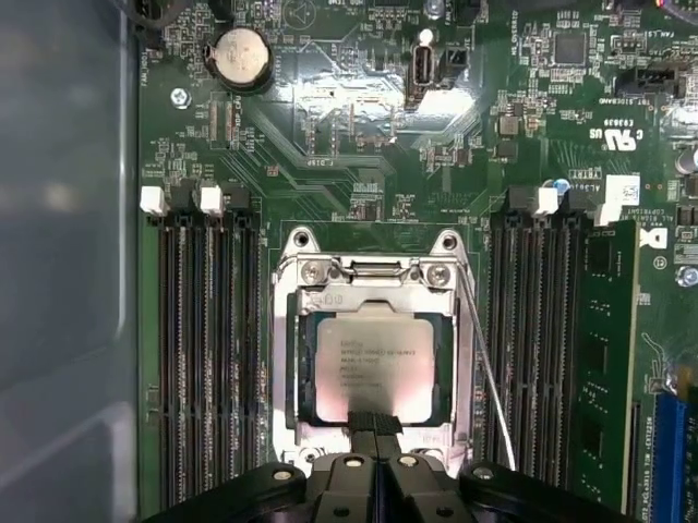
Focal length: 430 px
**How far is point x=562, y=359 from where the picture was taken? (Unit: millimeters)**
About 165 mm.

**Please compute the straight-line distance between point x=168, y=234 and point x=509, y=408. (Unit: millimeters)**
About 146 mm.

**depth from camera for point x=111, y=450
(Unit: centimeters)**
About 16.0 cm.

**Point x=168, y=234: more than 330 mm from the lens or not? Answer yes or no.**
No.

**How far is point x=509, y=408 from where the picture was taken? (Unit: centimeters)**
About 16.6 cm.

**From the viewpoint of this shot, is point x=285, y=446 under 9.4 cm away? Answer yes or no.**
No.

